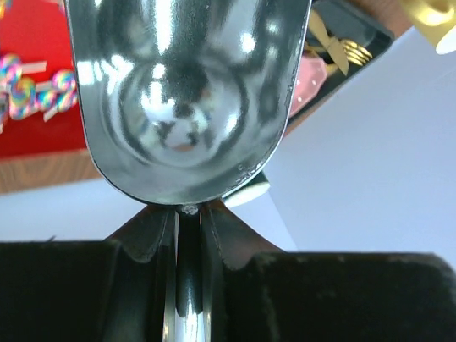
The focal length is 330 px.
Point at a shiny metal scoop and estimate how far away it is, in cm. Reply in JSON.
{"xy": [188, 24], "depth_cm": 9.6}
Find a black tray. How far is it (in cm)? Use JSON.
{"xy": [346, 20], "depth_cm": 41.5}
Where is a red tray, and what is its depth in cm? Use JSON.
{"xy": [34, 32], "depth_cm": 26.3}
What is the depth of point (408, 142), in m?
0.534
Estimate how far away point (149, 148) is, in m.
0.105
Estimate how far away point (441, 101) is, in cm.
49.2
